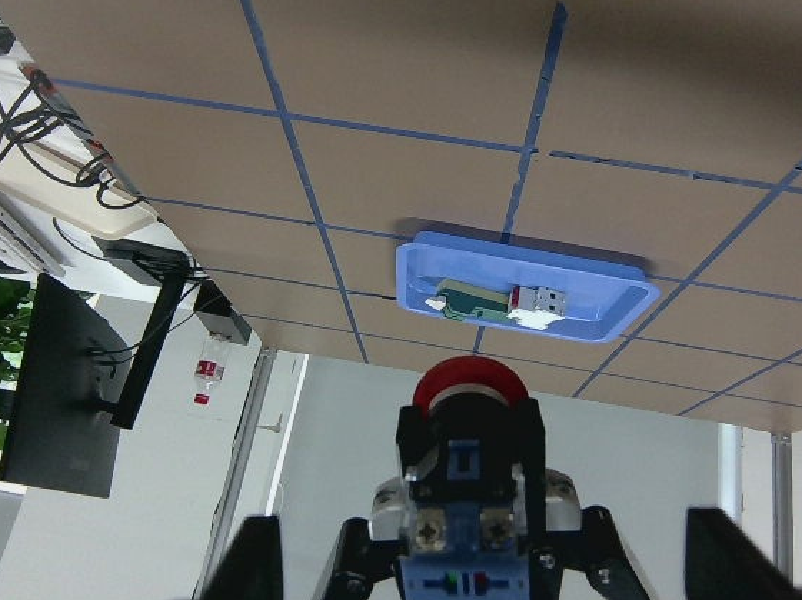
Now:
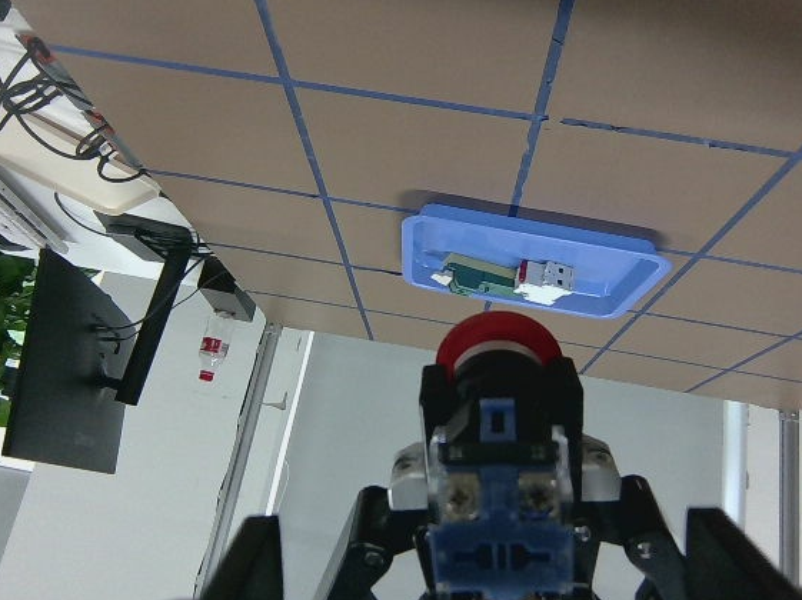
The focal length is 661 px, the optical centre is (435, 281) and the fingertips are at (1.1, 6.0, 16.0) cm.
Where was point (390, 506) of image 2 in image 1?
[371, 537]
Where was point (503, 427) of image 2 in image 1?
[469, 466]
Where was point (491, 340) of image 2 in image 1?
[463, 383]
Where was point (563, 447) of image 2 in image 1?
[521, 485]
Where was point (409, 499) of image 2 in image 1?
[387, 530]
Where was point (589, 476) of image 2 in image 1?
[553, 508]
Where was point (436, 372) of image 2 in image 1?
[412, 412]
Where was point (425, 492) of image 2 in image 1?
[399, 525]
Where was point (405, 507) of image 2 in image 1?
[384, 538]
